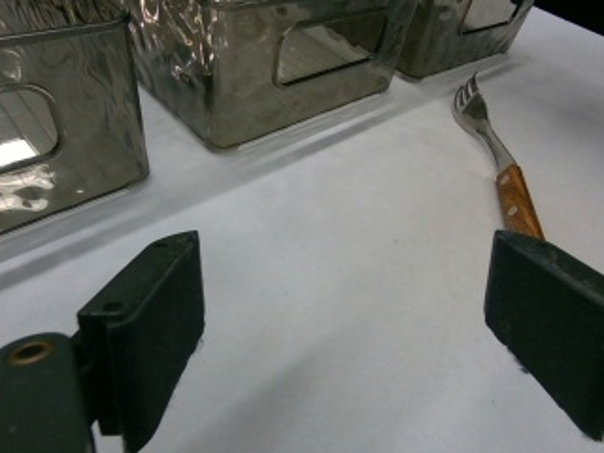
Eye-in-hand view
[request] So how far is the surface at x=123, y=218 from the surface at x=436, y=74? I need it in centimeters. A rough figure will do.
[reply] 26 cm
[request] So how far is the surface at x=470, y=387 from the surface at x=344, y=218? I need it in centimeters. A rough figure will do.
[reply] 9 cm
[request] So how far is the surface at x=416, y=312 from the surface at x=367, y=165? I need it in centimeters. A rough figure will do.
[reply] 10 cm
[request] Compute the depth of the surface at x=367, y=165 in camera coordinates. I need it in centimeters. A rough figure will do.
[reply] 23 cm
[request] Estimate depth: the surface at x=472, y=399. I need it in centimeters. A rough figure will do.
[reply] 15 cm
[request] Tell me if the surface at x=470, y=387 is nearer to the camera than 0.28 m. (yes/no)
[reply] yes
